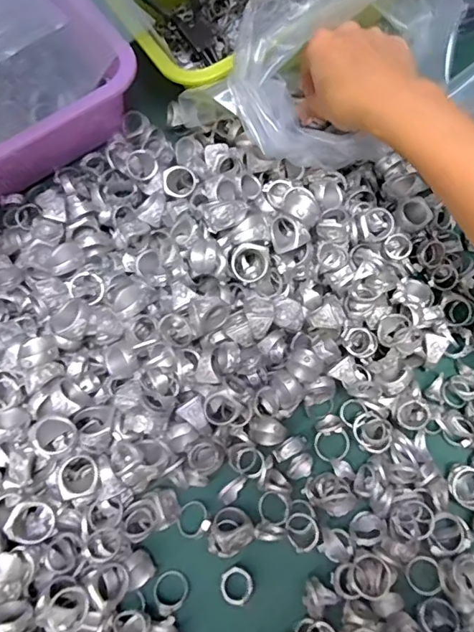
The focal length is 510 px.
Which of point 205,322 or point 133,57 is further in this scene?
point 133,57

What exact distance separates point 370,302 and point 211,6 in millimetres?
376

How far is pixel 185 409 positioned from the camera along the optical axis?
13.85 inches

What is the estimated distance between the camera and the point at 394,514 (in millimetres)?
334

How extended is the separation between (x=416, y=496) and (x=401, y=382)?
7.4 cm

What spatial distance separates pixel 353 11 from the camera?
1.121 feet

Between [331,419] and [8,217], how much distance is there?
32.8 cm

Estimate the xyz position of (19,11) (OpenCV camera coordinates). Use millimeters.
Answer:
(-193, -271, 451)

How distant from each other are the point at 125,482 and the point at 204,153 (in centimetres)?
27.2

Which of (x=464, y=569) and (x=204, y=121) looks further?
(x=204, y=121)

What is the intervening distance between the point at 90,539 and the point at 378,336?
231 mm

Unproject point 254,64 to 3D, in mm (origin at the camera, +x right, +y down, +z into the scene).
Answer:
(12, -175, 348)

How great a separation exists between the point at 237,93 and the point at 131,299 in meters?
0.167

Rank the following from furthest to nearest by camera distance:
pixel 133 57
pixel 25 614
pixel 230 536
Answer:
1. pixel 133 57
2. pixel 230 536
3. pixel 25 614

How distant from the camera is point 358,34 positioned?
333mm

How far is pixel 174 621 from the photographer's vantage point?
0.340 meters

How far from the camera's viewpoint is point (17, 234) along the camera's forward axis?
442 mm

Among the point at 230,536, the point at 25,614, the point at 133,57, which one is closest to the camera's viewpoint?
the point at 25,614

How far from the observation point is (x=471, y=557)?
0.323 m

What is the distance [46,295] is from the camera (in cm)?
38.8

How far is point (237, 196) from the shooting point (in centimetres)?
40.8

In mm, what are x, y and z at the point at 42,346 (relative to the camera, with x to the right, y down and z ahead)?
(-132, 20, 357)

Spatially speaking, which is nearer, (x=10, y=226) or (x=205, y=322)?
(x=205, y=322)
